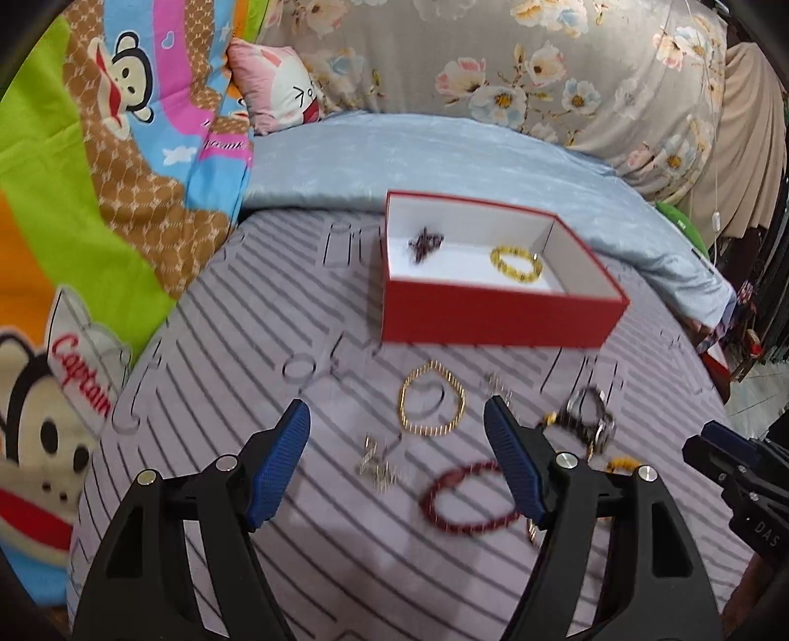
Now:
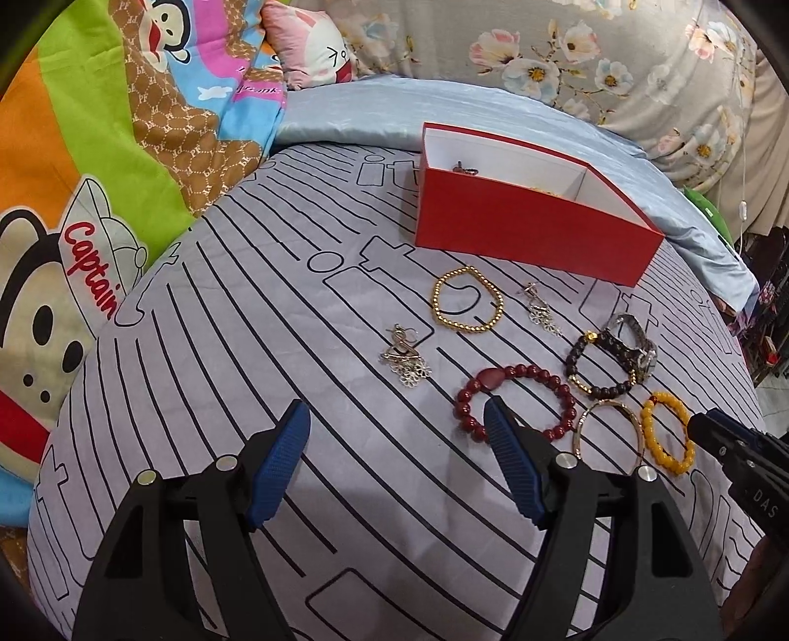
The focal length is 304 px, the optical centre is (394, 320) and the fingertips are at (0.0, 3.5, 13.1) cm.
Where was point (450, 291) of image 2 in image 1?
[416, 393]
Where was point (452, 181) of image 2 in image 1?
[413, 287]
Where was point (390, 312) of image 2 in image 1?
[361, 422]
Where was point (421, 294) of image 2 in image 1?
[389, 399]
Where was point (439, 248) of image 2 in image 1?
[404, 341]
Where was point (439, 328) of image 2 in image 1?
[405, 433]
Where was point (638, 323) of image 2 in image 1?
[600, 393]
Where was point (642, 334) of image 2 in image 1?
[603, 405]
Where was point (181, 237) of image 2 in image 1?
[160, 331]
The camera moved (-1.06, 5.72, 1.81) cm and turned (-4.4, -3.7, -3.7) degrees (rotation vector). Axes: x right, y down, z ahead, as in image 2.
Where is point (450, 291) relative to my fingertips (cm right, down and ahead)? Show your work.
In image 1: (416, 393)
Lens distortion: small
Without the rotation = (416, 393) rotated by (4.4, 3.7, 3.7) degrees = (431, 371)
Parallax in y = 371 - 291 = 80 px
Pixels from centre = 371 - 320 = 51 px
Depth = (focal length * move down - pixels from centre * move ahead) / parallax = (304 * 5.72 - 51 * 1.81) / 80 = (1738.88 - 92.31) / 80 = 1646.57 / 80 = 20.6 cm
Right of the camera = (x - centre x) * depth / focal length = (450 - 394) * 20.6 / 304 = 3.8 cm
Down from the camera = (y - centre y) * depth / focal length = (291 - 320) * 20.6 / 304 = -2.0 cm
From the fingertips = (right, down, depth) - fingertips = (3.8, -2.0, 20.6) - (0.0, 3.5, 13.1) = (3.8, -5.5, 7.5) cm
Would the fingertips close on that exact spot? no
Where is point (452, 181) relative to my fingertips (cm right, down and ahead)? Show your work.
In image 1: (413, 287)
Lens distortion: too large to triangulate
Depth ≈ 18.7 cm
Right of the camera ≈ 3.9 cm
Down from the camera ≈ -9.4 cm
From the fingertips = (right, down, depth) - fingertips = (3.9, -9.4, 18.7) - (0.0, 3.5, 13.1) = (3.9, -12.9, 5.6) cm
Would the fingertips close on that exact spot? no
